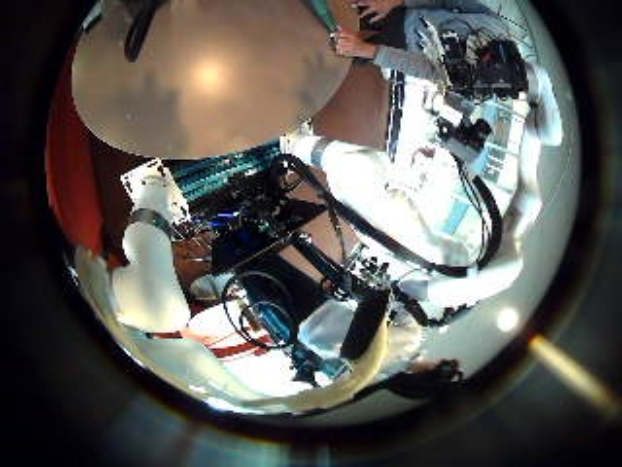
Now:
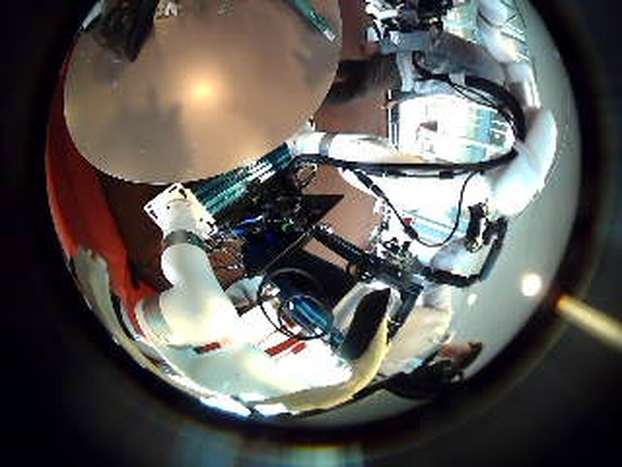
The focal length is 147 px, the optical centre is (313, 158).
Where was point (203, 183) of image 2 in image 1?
[185, 165]
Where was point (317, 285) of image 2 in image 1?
[287, 294]
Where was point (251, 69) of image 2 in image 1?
[258, 57]
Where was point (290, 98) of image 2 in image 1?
[292, 95]
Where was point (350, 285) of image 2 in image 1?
[322, 300]
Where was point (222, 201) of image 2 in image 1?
[201, 188]
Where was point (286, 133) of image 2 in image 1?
[281, 130]
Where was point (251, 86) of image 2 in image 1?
[254, 74]
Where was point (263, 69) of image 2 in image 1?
[270, 59]
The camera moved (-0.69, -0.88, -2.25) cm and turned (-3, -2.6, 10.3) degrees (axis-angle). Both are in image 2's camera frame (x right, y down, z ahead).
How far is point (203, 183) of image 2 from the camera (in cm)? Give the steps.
Same point in image 1: (185, 165)
Lens distortion: too large to triangulate
Depth by eye ≈ 32.4 cm
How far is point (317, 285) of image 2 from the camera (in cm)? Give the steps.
Same point in image 1: (287, 294)
Lens distortion: too large to triangulate
Depth by eye ≈ 50.2 cm
